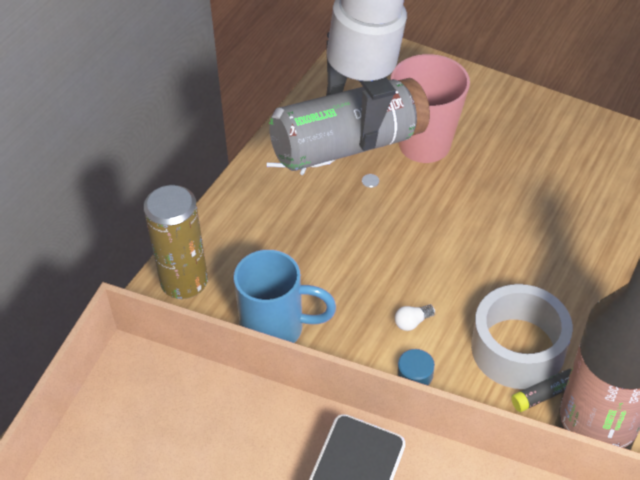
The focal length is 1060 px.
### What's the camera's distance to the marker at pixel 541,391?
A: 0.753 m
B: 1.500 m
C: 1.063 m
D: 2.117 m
C

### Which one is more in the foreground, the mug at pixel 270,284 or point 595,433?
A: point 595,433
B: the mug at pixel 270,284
A

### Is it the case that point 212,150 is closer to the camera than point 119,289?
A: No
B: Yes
A

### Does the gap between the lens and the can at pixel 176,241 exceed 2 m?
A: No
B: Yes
A

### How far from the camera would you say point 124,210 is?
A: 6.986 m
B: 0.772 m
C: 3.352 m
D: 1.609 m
D

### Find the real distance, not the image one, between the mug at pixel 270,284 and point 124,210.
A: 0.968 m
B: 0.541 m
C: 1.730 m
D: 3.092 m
B

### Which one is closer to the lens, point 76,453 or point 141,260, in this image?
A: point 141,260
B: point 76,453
B

